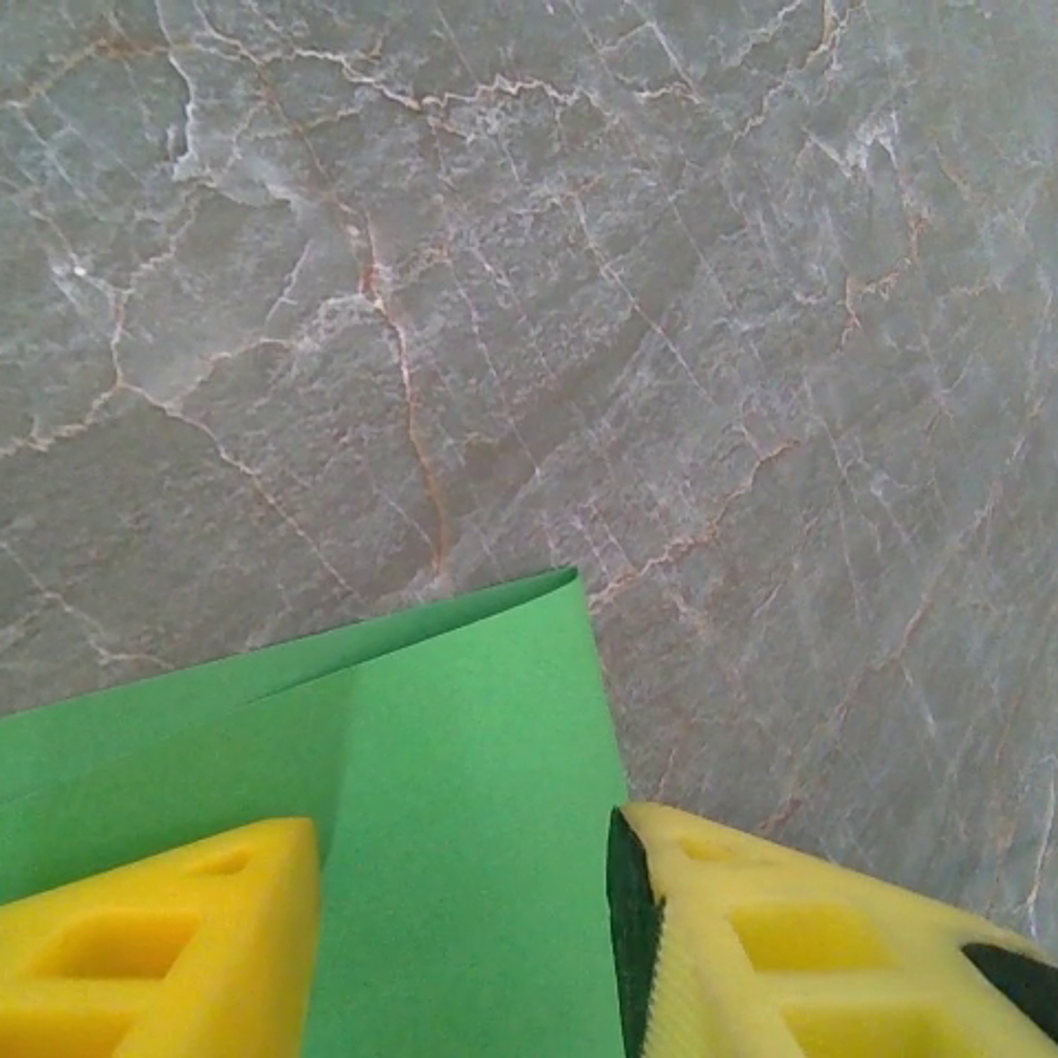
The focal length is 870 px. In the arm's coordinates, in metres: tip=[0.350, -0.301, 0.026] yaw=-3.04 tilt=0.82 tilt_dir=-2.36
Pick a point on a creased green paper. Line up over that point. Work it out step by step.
Creased green paper: pixel (463, 750)
Spot straight below the gripper: (393, 824)
Gap right in the picture ≈ 0.011 m
Gap up in the picture ≈ 0.008 m
Picture right, in the arm's axes = (cos(yaw), sin(yaw)) = (cos(-3.04), sin(-3.04)) = (-0.995, -0.101)
Picture up, in the arm's axes = (-sin(yaw), cos(yaw)) = (0.101, -0.995)
Move = gap right × picture right + gap up × picture up = 0.011 × (-0.995, -0.101) + 0.008 × (0.101, -0.995) = (-0.010, -0.009) m
Target = tip + move = (0.350, -0.301) + (-0.010, -0.009) = (0.340, -0.310) m
Distance to move = √((-0.010)² + (-0.009)²) = 0.013 m
Lined up before moving (within 0.02 m)? 0.013 < 0.02, so yes
